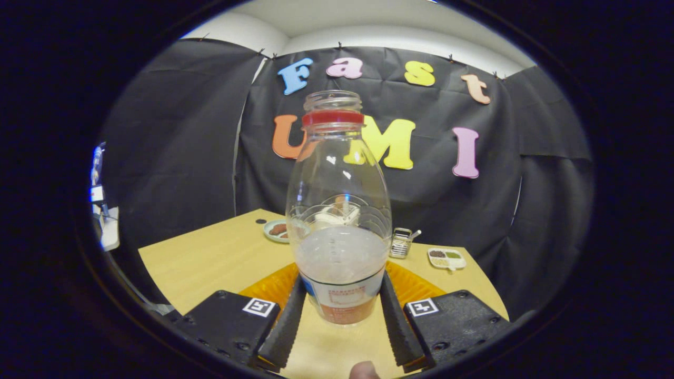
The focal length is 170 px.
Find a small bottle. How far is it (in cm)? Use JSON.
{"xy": [338, 204], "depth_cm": 8.5}
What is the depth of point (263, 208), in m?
1.071
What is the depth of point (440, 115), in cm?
72.7
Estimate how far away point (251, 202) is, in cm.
108.0
